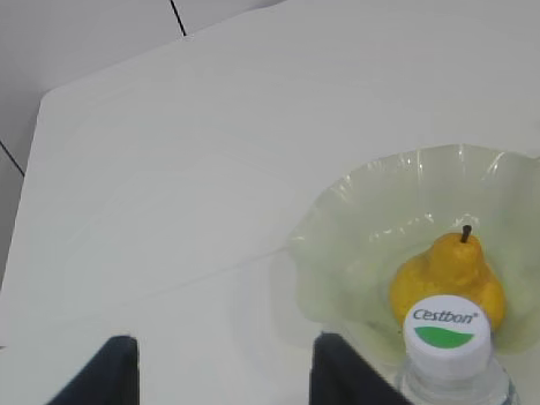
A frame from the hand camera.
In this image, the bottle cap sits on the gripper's right.
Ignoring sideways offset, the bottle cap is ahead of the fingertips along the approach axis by 9.5 cm.
